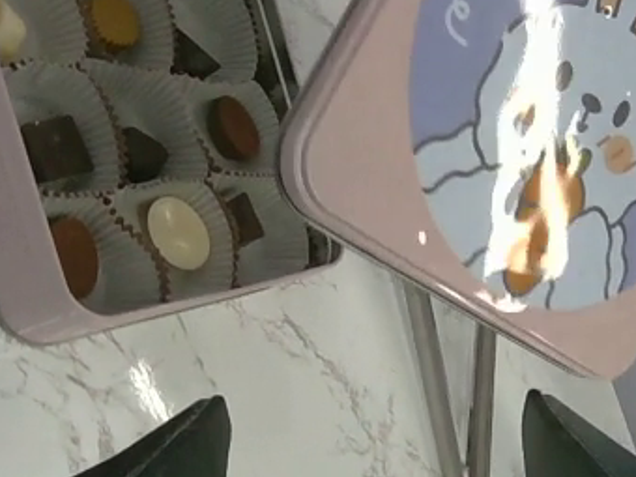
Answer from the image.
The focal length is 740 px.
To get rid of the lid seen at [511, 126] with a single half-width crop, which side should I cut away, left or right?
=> right
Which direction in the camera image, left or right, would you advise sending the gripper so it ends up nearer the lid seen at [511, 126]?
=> right
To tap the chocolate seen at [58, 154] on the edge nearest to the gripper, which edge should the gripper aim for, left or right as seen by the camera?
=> right
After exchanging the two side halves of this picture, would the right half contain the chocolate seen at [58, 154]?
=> yes
